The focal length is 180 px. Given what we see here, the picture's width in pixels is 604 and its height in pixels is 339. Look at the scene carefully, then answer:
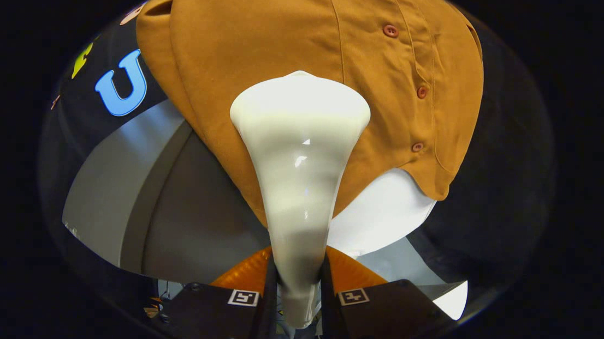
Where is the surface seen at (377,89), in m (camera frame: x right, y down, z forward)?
(0.066, -0.081, 0.133)

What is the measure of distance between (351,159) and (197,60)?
17.6 cm

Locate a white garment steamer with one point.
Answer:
[300,165]

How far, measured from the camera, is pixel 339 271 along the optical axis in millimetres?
93

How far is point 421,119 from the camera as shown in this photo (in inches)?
6.23

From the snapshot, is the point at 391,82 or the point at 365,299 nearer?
the point at 365,299

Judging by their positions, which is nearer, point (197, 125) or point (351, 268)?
point (351, 268)

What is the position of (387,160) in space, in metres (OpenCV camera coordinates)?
(0.097, -0.012, 0.187)

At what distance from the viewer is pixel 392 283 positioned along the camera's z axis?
64 mm

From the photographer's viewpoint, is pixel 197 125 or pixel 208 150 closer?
pixel 197 125

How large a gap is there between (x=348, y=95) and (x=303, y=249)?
131 millimetres

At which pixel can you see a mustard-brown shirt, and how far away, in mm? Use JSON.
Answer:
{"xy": [273, 39], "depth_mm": 98}

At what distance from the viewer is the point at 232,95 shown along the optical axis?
12.2 centimetres

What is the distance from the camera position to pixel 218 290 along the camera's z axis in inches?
2.37

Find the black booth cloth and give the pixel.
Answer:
[105,61]

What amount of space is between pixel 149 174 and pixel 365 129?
0.600 feet

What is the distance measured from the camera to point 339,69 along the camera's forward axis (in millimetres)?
121

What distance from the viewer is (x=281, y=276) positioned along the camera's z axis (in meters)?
0.102

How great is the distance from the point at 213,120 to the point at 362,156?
0.482ft

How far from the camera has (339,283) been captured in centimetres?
7.9

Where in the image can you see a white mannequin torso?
[383, 214]
